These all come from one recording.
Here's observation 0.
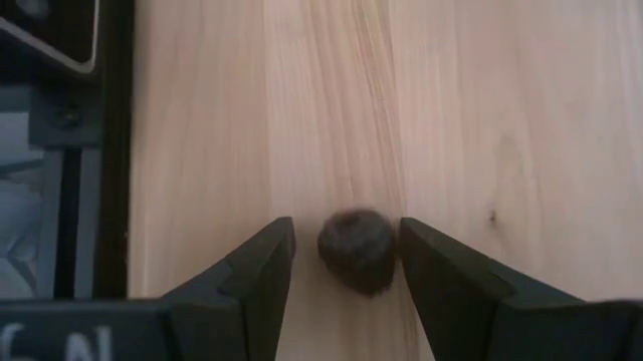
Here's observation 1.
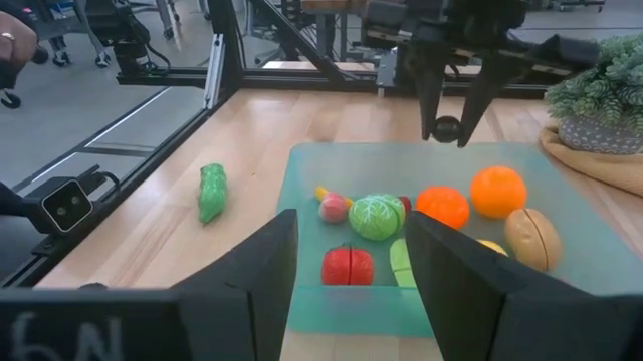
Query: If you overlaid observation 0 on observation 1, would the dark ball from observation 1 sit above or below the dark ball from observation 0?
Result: Above.
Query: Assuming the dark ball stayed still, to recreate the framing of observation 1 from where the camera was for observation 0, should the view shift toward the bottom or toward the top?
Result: Toward the bottom.
